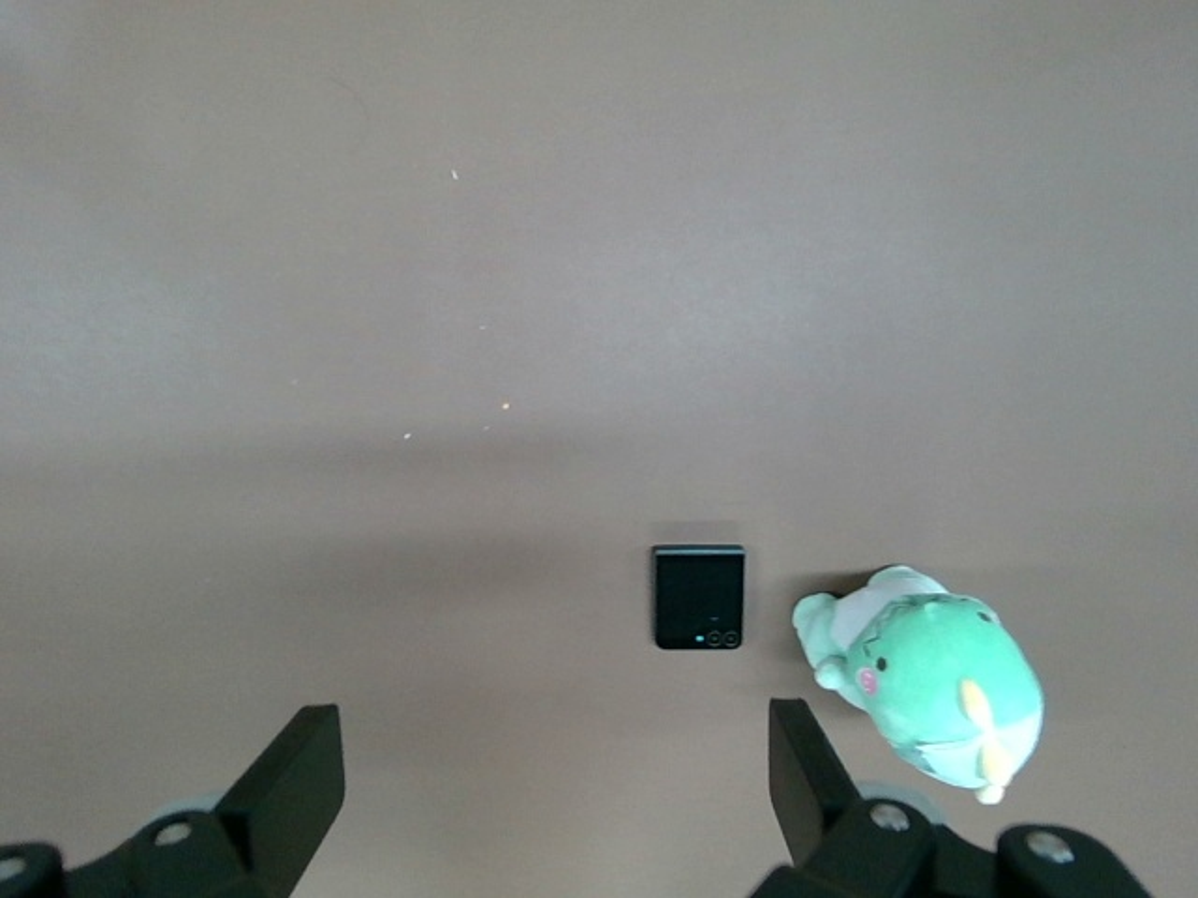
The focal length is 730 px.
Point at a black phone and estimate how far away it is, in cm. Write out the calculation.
Location: (697, 579)
Edge pixels: (699, 545), (699, 648)
Apparent span = 648 − 545 = 103 px
Actual span ≈ 8.3 cm
Depth = focal length × actual span / apparent span = 730 × 8.3 / 103 = 58.8 cm
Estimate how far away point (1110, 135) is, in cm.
53.3
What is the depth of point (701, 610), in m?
0.571
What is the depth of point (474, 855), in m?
0.616
